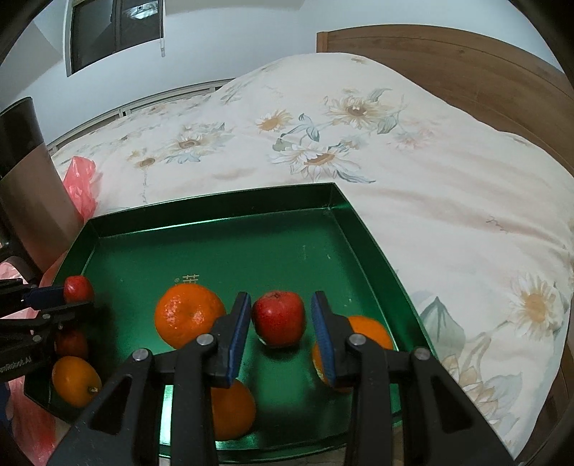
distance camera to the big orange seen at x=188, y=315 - 4.3 inches
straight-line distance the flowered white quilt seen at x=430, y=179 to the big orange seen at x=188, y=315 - 12.8 inches
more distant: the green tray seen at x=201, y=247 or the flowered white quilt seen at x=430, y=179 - the flowered white quilt
